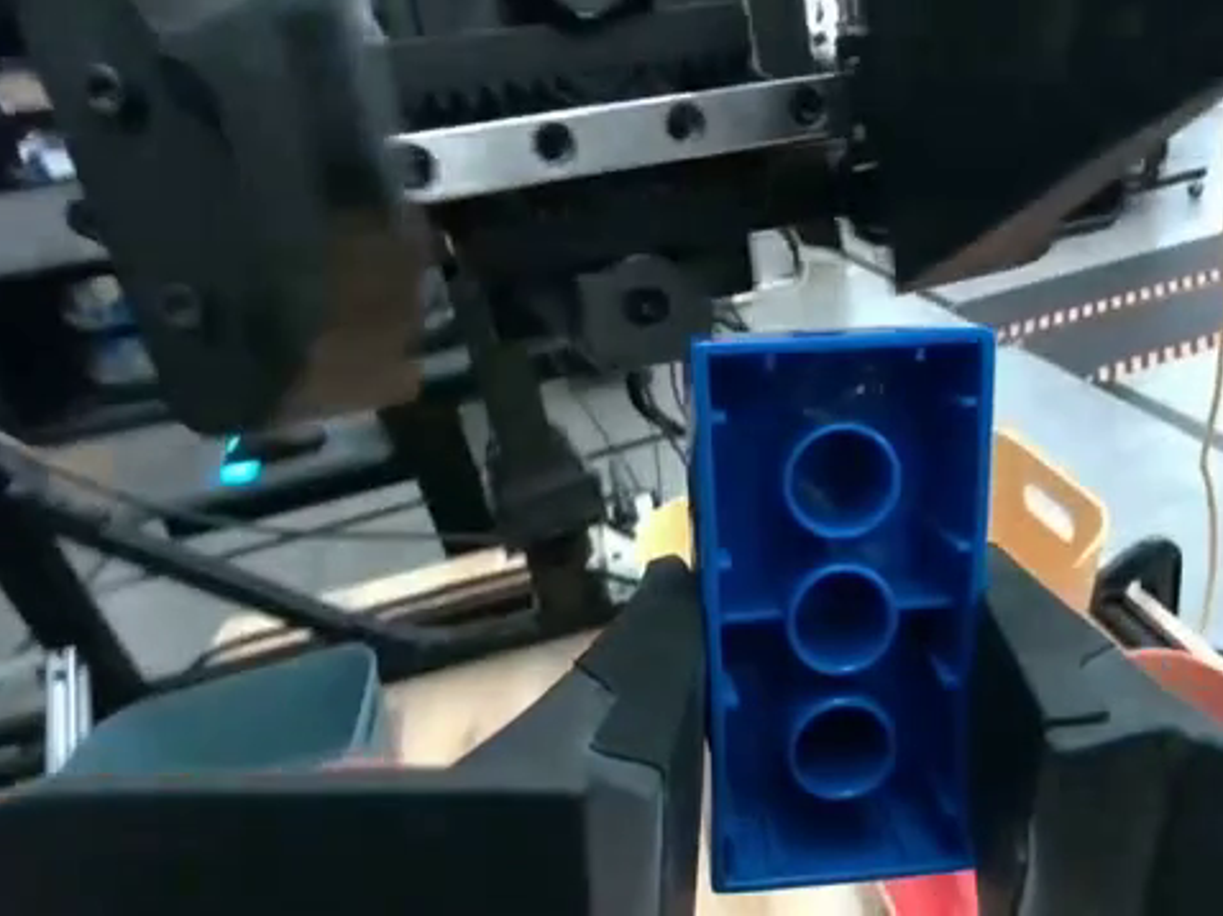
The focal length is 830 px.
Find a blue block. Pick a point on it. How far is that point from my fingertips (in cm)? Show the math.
Where the fingertips would meet: at (780, 601), depth: about 10.9 cm
Blue block: at (840, 415), depth: about 8.7 cm
Ahead = object depth - fingertip depth = 8.7 - 10.9 = -2.2 cm
Right of the fingertips: about 0.4 cm
Down from the fingertips: about -2.3 cm
Distance = sqrt(ahead^2 + right^2 + down^2) = sqrt((-2.2)^2 + 0.4^2 + (-2.3)^2) = 3.2 cm
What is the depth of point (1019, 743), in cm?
6.3
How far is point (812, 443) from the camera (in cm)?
9.0
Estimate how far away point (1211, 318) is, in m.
2.97
